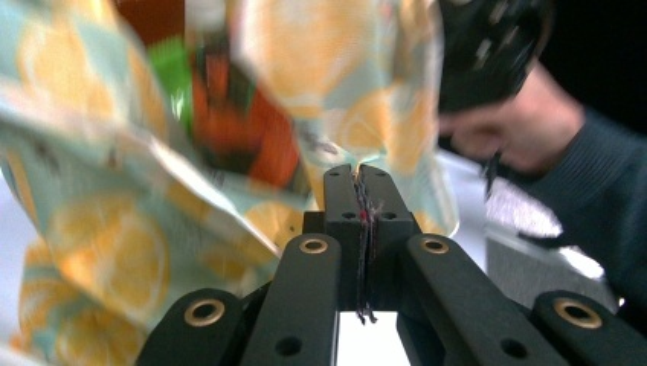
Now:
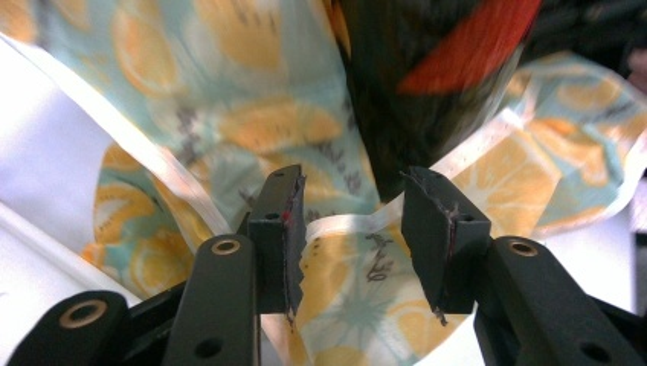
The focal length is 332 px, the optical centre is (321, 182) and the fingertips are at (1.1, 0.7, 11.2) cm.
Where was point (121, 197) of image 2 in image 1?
[46, 288]
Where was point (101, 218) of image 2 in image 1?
[28, 308]
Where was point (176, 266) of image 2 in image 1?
[97, 338]
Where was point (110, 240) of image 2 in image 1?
[37, 325]
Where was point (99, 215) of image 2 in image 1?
[26, 305]
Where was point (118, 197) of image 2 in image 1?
[43, 288]
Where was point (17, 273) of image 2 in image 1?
out of view
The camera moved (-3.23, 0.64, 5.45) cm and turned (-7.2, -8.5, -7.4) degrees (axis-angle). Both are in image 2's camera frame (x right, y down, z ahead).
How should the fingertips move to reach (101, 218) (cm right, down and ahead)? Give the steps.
Match in image 1: (28, 308)
Lens distortion: small
With the camera's turn undone = (28, 308) rotated by (7.2, 8.5, 7.4) degrees = (104, 221)
Shift in x = 104 − 101 = 3 px, too small to triangulate
Depth ≈ 15.0 cm
Right of the camera ≈ -10.1 cm
Down from the camera ≈ 1.6 cm
Offset = (right, down, depth) − fingertips = (-10.1, 1.6, 15.0) − (1.1, 0.7, 11.2) = (-11.2, 0.9, 3.8) cm
Between the fingers? no
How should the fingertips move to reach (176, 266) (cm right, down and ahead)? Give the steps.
Match in image 1: (97, 338)
Lens distortion: small, but the shift is too small to rely on once the turn is undone
Depth ≈ 13.8 cm
Right of the camera = (x − centre x) × depth / focal length = (176 − 321) × 13.8 / 332 = -6.0 cm
Down from the camera = (y − centre y) × depth / focal length = (266 − 182) × 13.8 / 332 = 3.5 cm
Offset = (right, down, depth) − fingertips = (-6.0, 3.5, 13.8) − (1.1, 0.7, 11.2) = (-7.1, 2.8, 2.6) cm
Between the fingers? no
